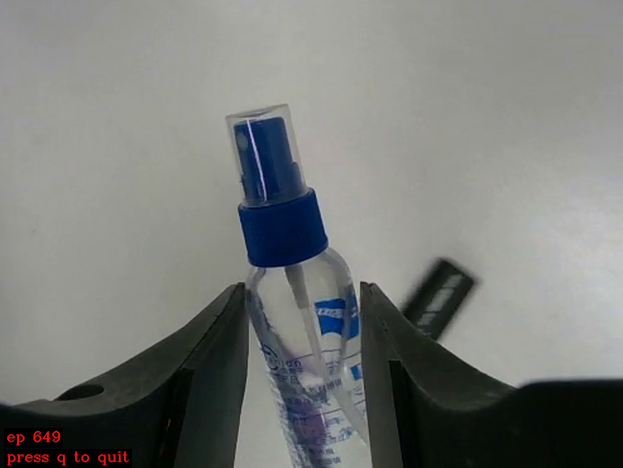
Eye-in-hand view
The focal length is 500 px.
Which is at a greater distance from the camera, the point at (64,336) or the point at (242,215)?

the point at (64,336)

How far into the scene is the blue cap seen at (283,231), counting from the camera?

5.3 inches

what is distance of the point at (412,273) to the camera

11.2 inches

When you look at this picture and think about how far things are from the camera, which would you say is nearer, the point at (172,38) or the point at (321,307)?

the point at (321,307)

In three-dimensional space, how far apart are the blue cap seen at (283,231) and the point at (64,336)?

10.9 inches

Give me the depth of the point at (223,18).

12.7 inches

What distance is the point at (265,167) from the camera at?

5.3 inches

